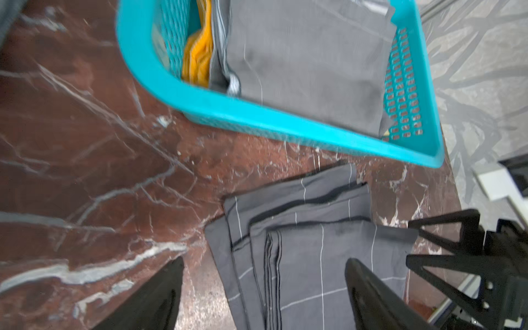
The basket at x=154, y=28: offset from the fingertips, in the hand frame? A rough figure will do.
Left by 59 millimeters, up by 104 millimeters and forward by 58 millimeters.

